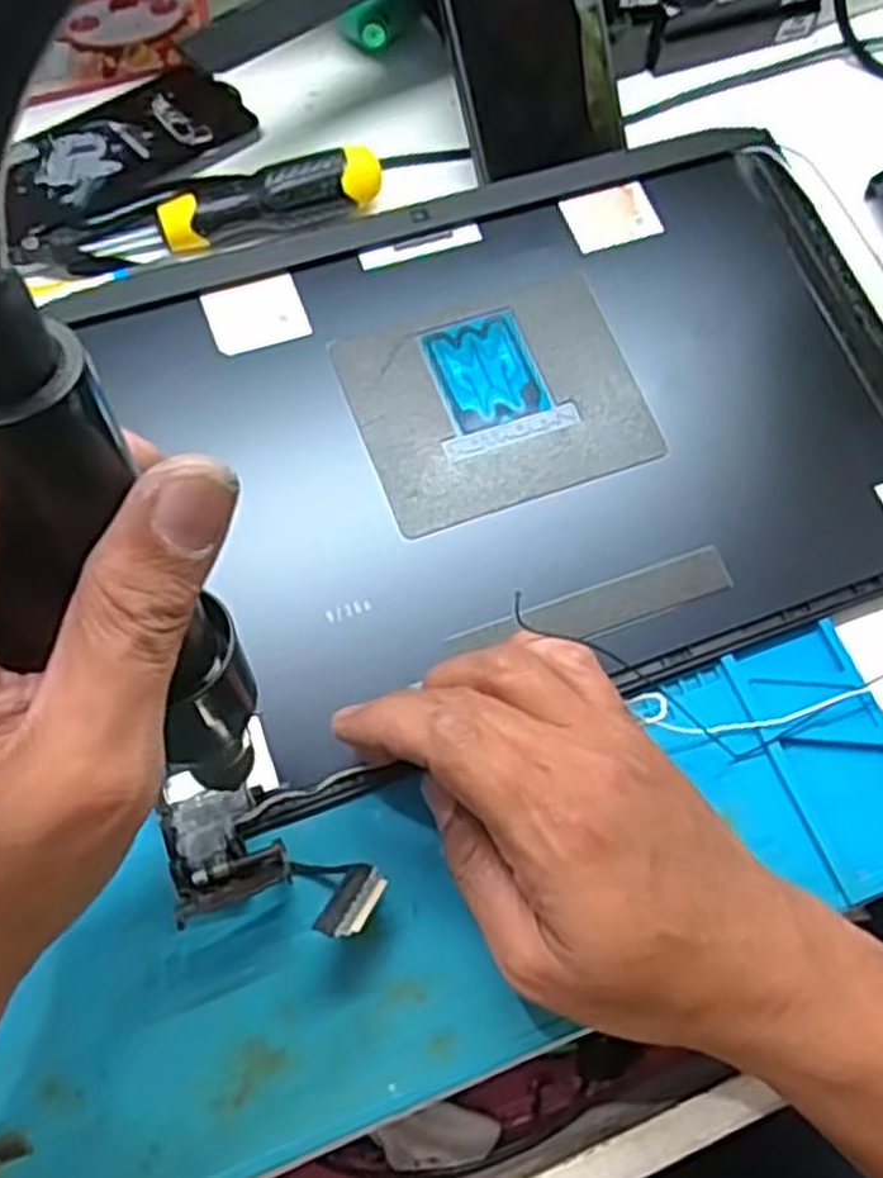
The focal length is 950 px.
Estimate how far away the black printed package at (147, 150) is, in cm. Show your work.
Edges: (4, 209), (240, 94)
Actual size ≈ 12.8 cm
Size in pixels = √((240 - 4)² + (209 - 94)²) = 263 px
Distance = focal length · actual size / size in pixels = 950 · 12.8 / 263 = 46.2 cm
